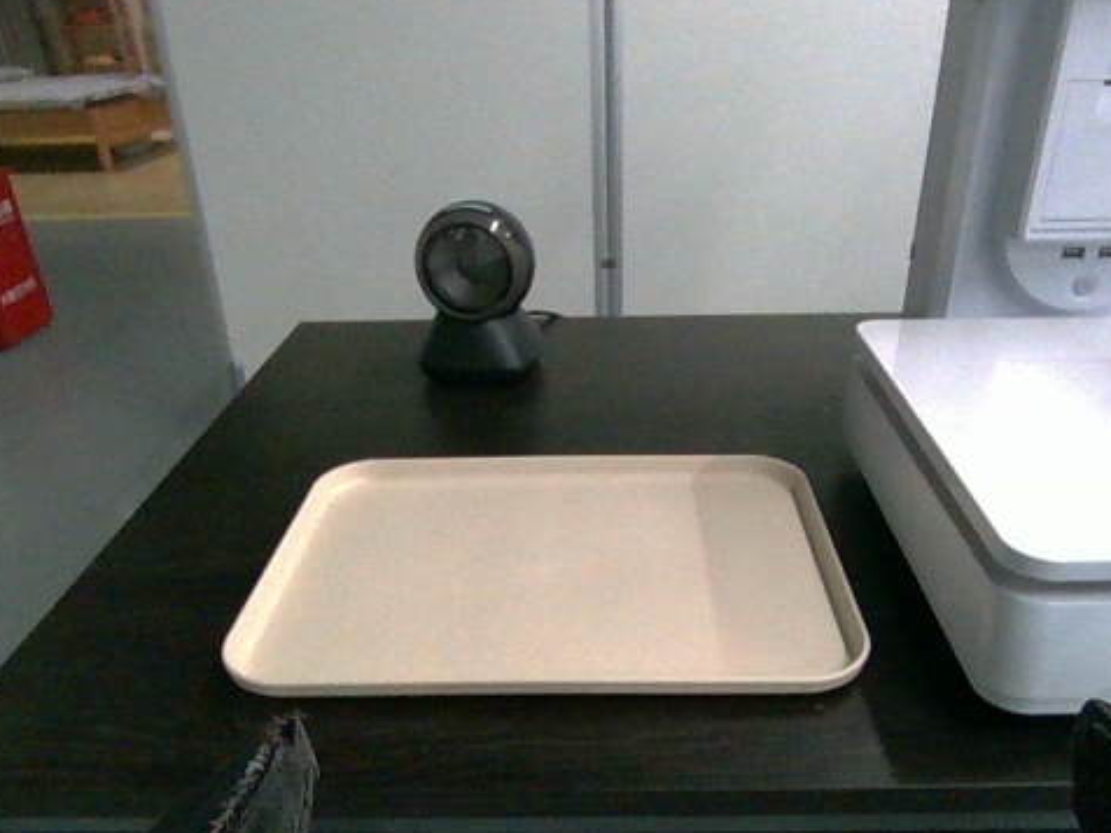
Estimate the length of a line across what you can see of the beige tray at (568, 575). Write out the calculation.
Physical size ≈ 30.2 cm
Edges: (261, 578), (840, 573)
Apparent size = √((840 - 261)² + (578 - 573)²) = 579 px
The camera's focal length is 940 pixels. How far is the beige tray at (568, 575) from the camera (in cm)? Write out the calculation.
Distance from the camera = focal length × physical size / apparent size = 940 × 30.2 / 579 = 49.0 cm
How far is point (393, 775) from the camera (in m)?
0.390
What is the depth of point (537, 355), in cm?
76.6
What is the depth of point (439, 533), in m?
0.548
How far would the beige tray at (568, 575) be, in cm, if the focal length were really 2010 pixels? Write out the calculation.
Distance from the camera = focal length × physical size / apparent size = 2010 × 30.2 / 579 = 104.8 cm
